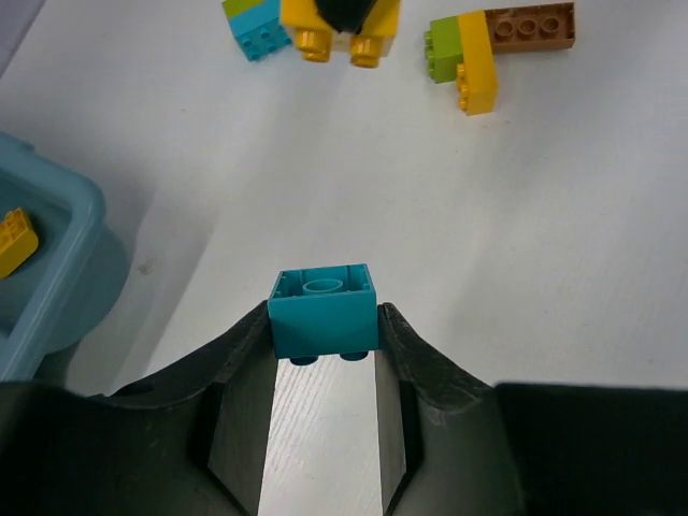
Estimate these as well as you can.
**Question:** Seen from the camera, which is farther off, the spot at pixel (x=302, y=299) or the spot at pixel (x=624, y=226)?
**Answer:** spot at pixel (x=624, y=226)

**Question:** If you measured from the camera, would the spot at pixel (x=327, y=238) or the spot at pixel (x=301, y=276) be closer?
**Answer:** spot at pixel (x=301, y=276)

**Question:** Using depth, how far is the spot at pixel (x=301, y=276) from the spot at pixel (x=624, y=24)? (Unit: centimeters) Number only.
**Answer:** 31.9

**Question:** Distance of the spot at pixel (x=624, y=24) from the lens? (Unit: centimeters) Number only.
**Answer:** 30.2

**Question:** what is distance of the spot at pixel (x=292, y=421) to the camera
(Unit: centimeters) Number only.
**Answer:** 29.7

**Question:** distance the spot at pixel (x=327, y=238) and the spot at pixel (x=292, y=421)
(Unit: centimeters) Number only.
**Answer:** 13.5

